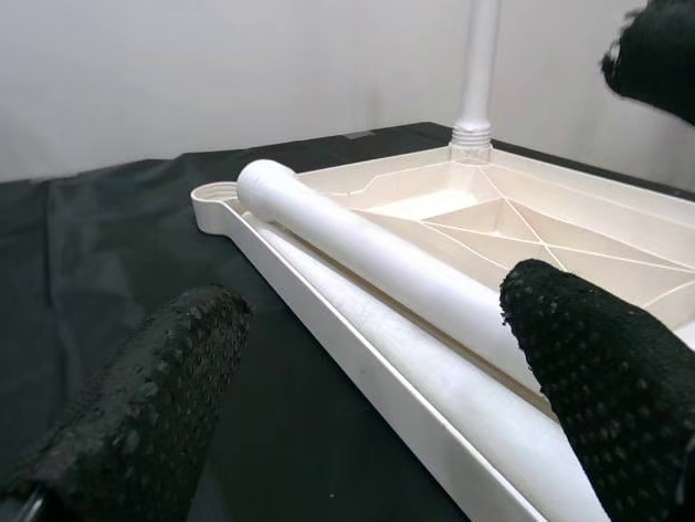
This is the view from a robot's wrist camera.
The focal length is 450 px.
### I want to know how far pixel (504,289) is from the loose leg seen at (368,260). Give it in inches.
5.8

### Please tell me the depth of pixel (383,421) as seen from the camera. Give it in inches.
8.6

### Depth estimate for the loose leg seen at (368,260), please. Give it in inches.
9.7

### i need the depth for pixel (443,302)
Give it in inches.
8.1

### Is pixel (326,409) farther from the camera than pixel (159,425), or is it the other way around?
pixel (326,409)

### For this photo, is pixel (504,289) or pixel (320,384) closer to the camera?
pixel (504,289)

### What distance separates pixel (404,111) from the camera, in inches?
32.4

